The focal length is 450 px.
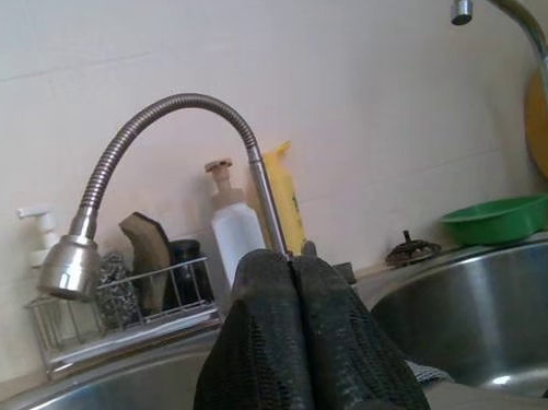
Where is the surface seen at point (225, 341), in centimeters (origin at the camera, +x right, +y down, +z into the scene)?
(-0.7, 2.1, 6.7)

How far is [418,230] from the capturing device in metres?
0.671

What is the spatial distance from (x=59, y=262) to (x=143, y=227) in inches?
7.25

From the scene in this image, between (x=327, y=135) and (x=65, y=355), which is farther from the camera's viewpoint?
(x=327, y=135)

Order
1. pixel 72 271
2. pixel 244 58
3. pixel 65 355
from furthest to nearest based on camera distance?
1. pixel 244 58
2. pixel 65 355
3. pixel 72 271

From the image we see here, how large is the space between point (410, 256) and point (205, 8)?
0.434m

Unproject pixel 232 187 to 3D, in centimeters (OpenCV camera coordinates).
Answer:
(-5.3, -2.1, 55.7)

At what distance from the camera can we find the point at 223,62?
0.597 m

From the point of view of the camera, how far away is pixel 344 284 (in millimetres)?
79

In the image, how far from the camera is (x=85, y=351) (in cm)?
45.1

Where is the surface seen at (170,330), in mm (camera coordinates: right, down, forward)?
(-114, 139, 477)

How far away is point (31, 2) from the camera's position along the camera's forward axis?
536 millimetres

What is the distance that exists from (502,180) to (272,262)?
75.0 centimetres

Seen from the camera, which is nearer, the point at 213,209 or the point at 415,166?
the point at 213,209

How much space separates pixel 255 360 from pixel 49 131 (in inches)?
21.58

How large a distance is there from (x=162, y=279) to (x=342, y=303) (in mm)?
441

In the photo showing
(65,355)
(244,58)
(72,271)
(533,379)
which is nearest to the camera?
(72,271)

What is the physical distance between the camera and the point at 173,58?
0.579 metres

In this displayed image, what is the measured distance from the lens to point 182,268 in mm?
492

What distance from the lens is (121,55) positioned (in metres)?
0.561

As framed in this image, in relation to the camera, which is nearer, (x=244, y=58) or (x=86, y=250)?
(x=86, y=250)

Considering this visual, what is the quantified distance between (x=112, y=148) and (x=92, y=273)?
4.22 inches

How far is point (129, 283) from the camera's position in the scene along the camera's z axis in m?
0.475
